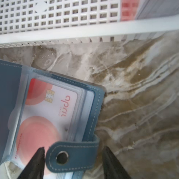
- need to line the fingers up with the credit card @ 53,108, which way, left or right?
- Left.
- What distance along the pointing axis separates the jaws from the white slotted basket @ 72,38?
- Estimated 0.028 meters.
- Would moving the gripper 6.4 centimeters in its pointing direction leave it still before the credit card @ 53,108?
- No
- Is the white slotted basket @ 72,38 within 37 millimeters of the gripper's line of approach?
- No
